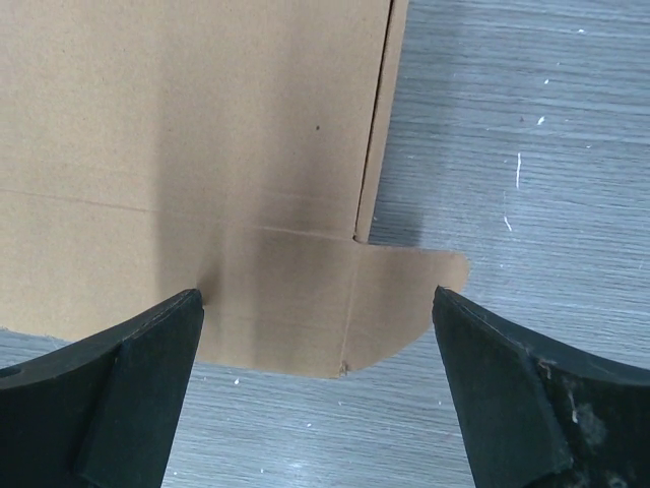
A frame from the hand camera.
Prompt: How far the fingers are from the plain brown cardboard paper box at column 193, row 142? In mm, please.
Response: about 70 mm

